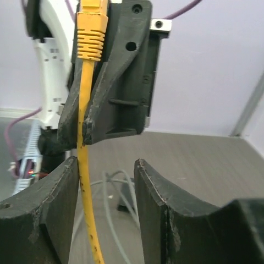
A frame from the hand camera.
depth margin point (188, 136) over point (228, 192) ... 229 mm
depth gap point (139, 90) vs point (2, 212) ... 122 mm
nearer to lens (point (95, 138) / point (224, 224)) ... Point (224, 224)
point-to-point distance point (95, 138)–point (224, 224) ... 98 mm
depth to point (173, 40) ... 803 mm
